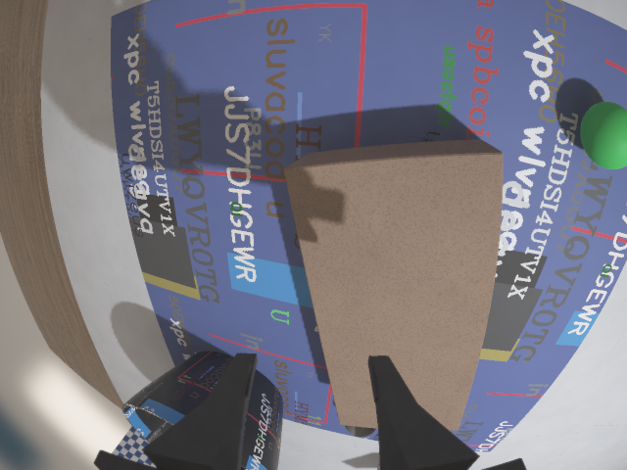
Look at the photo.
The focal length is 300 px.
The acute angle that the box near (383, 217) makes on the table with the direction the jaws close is 79 deg.
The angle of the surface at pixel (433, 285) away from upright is 90 deg.
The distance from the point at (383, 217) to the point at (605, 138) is 134 millimetres.
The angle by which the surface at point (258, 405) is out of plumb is 16 deg.
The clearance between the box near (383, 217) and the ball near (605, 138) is 63 millimetres.
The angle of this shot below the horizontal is 59 deg.
